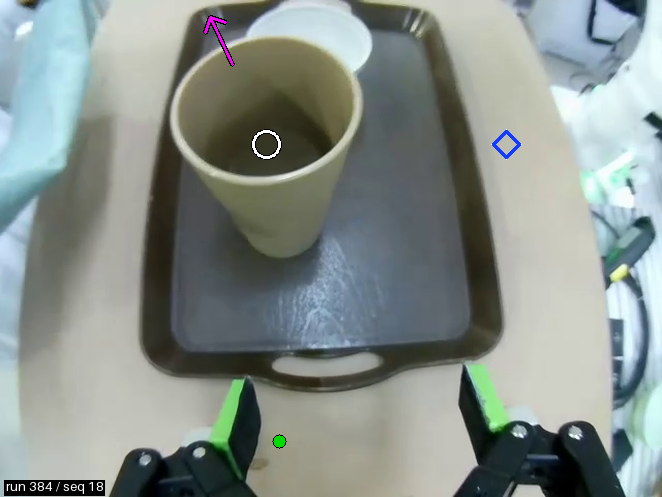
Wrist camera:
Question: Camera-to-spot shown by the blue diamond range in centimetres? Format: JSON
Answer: {"estimate_cm": 36.4}

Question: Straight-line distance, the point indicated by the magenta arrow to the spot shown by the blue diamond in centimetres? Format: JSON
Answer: {"estimate_cm": 36.4}

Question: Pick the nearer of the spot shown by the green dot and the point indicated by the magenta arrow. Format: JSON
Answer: {"estimate": "spot shown by the green dot"}

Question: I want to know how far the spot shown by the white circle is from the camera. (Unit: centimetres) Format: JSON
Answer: {"estimate_cm": 25.4}

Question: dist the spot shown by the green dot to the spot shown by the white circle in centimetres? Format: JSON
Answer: {"estimate_cm": 22.5}

